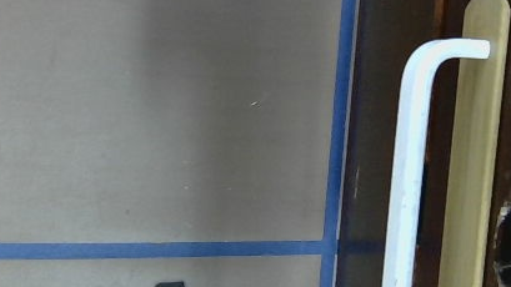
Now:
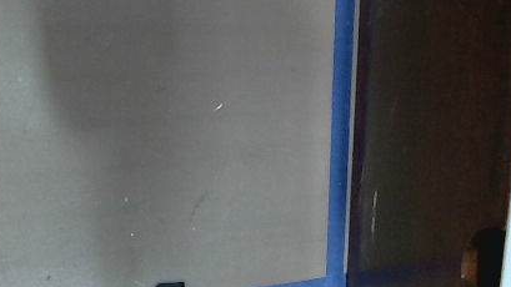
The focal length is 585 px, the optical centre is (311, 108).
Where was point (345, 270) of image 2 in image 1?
[337, 237]
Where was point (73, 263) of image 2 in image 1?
[145, 204]
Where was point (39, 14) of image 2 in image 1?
[144, 31]
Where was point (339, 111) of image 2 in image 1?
[338, 115]
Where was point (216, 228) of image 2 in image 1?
[245, 192]
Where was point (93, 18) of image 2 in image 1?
[177, 36]
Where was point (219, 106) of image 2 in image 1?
[254, 103]
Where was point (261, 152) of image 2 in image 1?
[281, 139]
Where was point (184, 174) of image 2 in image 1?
[226, 148]
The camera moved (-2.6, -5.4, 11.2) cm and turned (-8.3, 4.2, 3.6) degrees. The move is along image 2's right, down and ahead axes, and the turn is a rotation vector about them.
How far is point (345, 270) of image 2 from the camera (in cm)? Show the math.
In image 1: (337, 237)
Lens distortion: small
Corrected for the turn = (337, 237) rotated by (8.3, -4.2, -3.6) degrees = (299, 150)
Disparity in y = 150 - 270 = -120 px
Pixels from centre = 150 - 108 = 42 px
Depth = (focal length * move down - pixels from centre * move ahead) / disparity = (585 * (-5.4) - 42 * 11.2) / (-120) = (-3159 - 470.4) / (-120) = -3629.4 / (-120) = 30.2 cm
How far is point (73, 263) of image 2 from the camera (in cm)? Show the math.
In image 1: (145, 204)
Lens distortion: small
Corrected for the turn = (145, 204) rotated by (8.3, -4.2, -3.6) degrees = (104, 131)
Disparity in y = 131 - 263 = -132 px
Pixels from centre = 131 - 108 = 23 px
Depth = (focal length * move down - pixels from centre * move ahead) / disparity = (585 * (-5.4) - 23 * 11.2) / (-132) = (-3159 - 257.6) / (-132) = -3416.6 / (-132) = 25.9 cm
